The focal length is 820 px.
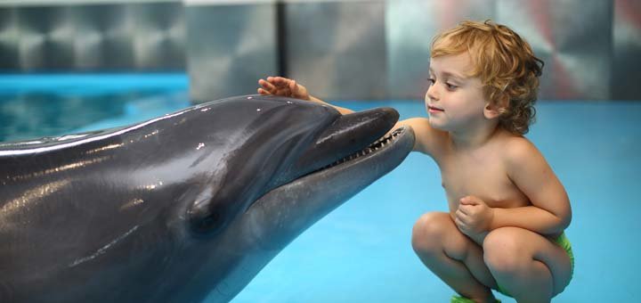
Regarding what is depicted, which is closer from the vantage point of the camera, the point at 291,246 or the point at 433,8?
the point at 291,246

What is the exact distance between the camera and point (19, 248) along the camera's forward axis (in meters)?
2.15

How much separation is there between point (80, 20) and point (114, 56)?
3.51 feet

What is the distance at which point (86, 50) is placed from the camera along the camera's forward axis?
16.7 m

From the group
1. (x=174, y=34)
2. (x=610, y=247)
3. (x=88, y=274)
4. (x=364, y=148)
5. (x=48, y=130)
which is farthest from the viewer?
(x=174, y=34)

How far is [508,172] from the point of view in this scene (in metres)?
2.92

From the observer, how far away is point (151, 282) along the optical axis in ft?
7.25

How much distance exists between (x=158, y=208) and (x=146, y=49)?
47.9ft

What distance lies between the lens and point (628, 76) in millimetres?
9258

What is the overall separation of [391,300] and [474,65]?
1157 mm

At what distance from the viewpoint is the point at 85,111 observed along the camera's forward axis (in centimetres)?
1029

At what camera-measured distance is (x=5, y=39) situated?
56.1 feet

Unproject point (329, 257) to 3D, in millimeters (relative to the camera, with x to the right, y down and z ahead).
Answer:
(46, 525, 4043)

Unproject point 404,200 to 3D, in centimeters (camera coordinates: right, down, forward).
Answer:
(52, 30, 505)

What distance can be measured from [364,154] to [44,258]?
3.28 ft

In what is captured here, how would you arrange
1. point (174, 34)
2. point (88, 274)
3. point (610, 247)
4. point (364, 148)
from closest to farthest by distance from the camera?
point (88, 274)
point (364, 148)
point (610, 247)
point (174, 34)

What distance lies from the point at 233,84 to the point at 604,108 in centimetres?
443

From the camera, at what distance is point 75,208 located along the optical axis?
219 cm

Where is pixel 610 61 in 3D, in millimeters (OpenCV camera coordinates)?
(3297, -1018, 9320)

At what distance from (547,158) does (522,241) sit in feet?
11.4

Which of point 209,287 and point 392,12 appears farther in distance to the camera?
point 392,12

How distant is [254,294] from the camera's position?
11.8ft

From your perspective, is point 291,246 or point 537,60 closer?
point 537,60
